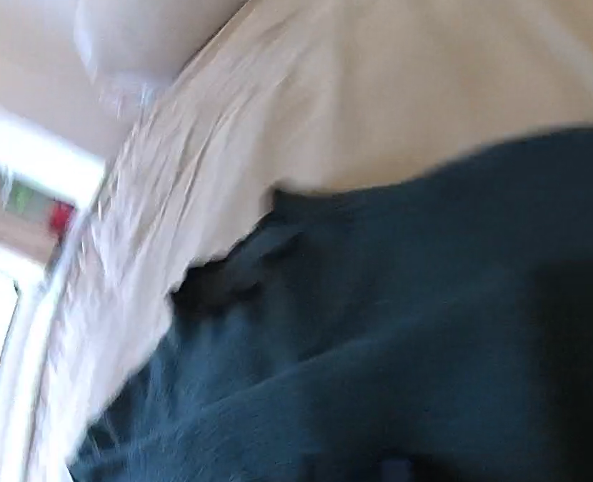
The sweater near <570, 323> is how far from the point at <204, 141>? Roughly is fine.
around 16 inches
Is the sweater near <570, 323> further away from the camera than the point at <178, 345>? (Y/N)
N
What's the length of the vector from the point at <580, 31> to the point at <489, 217>? Roughly is fine.
around 4 inches
please estimate depth for the point at <359, 155>
Roughly is fine.
around 8 inches
Range to the point at <204, 141>? Roughly is fine.
around 18 inches
How far away does the point at <398, 338> sit from the point where this was shot? Roughly is fine.
around 5 inches
Looking at this photo, what's the depth of the point at <580, 31>? Roughly is fine.
around 6 inches
